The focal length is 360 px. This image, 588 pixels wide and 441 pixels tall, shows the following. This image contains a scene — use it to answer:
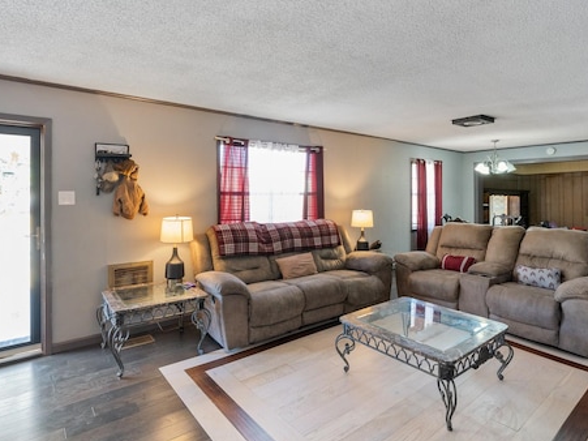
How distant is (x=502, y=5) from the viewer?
6.02 feet

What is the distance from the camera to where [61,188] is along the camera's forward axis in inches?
129

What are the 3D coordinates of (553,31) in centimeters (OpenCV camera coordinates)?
(157, -115, 212)

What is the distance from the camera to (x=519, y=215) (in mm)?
8582

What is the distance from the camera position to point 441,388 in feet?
7.63

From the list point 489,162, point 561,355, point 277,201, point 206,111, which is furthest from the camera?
point 489,162

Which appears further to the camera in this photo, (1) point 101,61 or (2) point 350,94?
(2) point 350,94

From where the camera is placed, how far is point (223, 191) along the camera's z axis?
4.25m

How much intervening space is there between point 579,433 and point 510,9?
241cm

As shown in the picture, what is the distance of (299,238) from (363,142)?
2253 millimetres

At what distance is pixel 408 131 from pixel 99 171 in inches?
166

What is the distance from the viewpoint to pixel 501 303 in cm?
350

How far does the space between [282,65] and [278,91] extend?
0.68m

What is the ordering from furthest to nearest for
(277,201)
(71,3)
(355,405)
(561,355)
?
(277,201) > (561,355) > (355,405) > (71,3)

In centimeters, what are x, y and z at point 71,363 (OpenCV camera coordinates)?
(-187, 119, 310)

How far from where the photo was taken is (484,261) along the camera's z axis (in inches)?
170

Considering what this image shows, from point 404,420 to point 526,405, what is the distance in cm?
85

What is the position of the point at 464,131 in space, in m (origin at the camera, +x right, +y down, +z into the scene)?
(2.59, -1.36, 5.38)

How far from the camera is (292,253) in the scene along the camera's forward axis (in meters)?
4.34

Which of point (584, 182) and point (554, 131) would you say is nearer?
point (554, 131)

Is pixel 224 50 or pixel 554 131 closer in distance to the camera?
pixel 224 50

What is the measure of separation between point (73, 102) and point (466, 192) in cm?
728

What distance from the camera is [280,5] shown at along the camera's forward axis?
1864 millimetres
